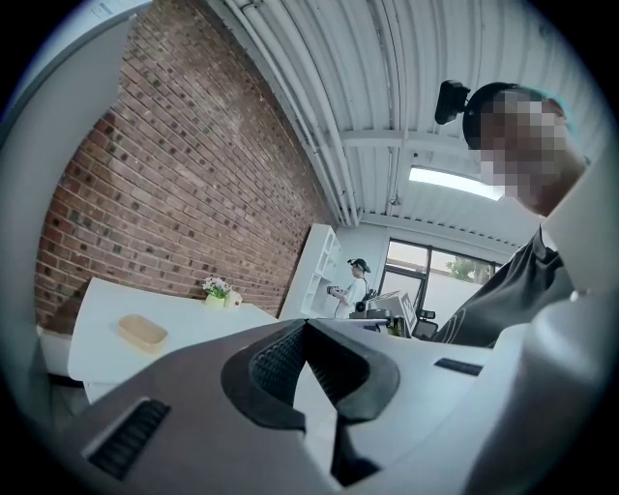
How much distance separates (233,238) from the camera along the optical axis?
1014mm

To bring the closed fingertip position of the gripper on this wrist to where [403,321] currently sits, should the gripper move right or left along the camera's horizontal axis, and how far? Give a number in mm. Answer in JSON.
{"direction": "right", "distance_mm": 115}

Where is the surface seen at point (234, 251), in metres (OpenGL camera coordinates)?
(-0.557, -0.033, -1.043)

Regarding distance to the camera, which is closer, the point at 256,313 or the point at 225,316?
the point at 225,316

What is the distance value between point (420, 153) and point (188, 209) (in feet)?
7.496

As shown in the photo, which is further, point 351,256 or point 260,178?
point 351,256

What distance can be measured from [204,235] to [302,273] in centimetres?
115.1

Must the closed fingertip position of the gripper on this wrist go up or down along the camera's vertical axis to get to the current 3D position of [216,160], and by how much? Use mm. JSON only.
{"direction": "up", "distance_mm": 603}

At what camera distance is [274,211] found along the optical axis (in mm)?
1337

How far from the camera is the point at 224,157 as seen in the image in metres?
0.796

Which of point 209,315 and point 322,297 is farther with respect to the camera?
point 322,297

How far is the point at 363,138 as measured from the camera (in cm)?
130.0

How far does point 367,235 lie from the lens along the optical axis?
2.798 metres

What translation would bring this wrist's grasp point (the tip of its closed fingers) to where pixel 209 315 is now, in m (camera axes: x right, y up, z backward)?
(-0.568, -0.336, -0.586)

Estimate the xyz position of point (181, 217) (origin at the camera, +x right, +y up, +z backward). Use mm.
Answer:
(-712, 172, -664)

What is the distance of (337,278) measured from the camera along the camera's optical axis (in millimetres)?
2650

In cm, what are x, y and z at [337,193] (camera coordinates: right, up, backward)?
(45.4, 83.5, -216.3)

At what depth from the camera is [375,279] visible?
96.76 inches

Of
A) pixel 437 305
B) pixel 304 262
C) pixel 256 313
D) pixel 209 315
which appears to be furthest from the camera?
pixel 437 305

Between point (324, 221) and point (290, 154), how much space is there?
4.195 ft

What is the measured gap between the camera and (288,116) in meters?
1.165

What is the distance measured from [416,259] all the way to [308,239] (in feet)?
7.466

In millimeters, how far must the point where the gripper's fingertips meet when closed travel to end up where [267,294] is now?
1510

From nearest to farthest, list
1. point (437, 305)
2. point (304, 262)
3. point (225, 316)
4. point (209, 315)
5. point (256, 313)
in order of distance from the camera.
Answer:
point (209, 315) < point (225, 316) < point (256, 313) < point (304, 262) < point (437, 305)

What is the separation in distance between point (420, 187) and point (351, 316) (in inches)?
96.57

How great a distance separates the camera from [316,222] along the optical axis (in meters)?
2.158

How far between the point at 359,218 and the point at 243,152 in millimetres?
2346
